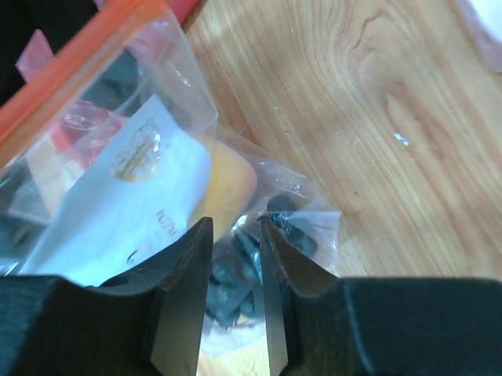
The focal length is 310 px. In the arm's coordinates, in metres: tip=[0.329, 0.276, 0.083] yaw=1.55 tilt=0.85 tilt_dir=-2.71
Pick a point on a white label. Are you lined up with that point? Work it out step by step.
White label: at (129, 207)
Spot straight below the gripper: (273, 208)
Error right in the image ≈ -0.028 m
Error up in the image ≈ 0.012 m
Image right, in the arm's axes = (cos(yaw), sin(yaw)) = (cos(1.55), sin(1.55)) = (0.021, 1.000)
Image up, in the arm's axes = (-sin(yaw), cos(yaw)) = (-1.000, 0.021)
Move = error right * image right + error up * image up = -0.028 * (0.021, 1.000) + 0.012 * (-1.000, 0.021) = (-0.013, -0.028) m
New position = tip + move = (0.329, 0.276) + (-0.013, -0.028) = (0.316, 0.248) m
Distance to move = sqrt((-0.013)^2 + (-0.028)^2) = 0.031 m
Lined up (within 0.02 m)? 0.031 >= 0.02, so no
